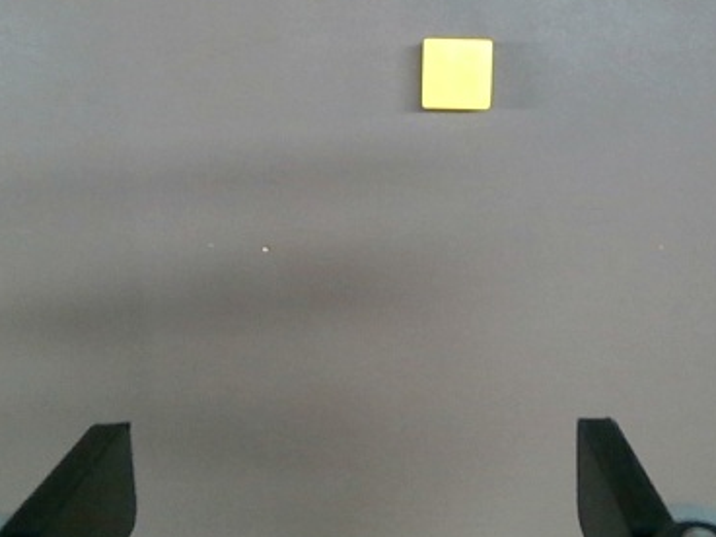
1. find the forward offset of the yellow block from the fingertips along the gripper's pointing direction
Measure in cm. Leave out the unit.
38.3
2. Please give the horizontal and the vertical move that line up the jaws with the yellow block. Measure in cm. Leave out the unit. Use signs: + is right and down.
(4.9, -8.6)
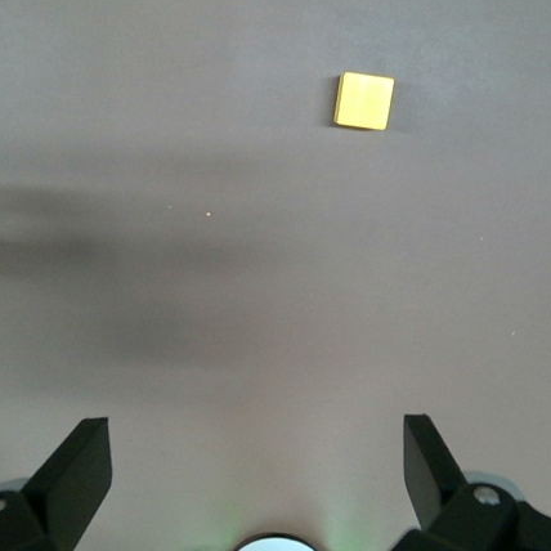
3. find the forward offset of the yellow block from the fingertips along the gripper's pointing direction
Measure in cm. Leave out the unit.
34.3
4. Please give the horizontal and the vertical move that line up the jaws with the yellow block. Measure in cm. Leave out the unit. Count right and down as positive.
(8.5, -15.8)
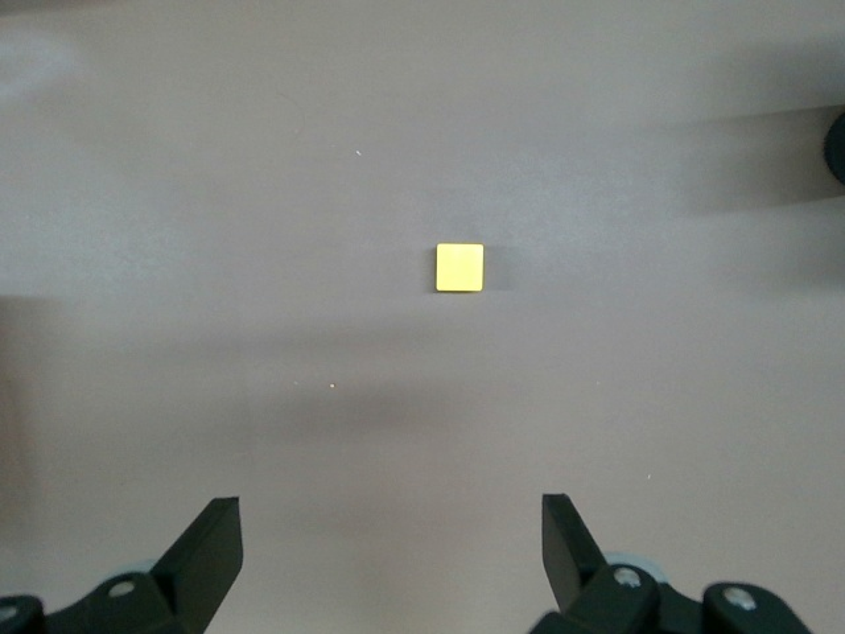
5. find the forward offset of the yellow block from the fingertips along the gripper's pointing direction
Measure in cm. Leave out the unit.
39.1
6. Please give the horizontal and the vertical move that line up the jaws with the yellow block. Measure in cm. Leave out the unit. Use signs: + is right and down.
(5.0, -7.7)
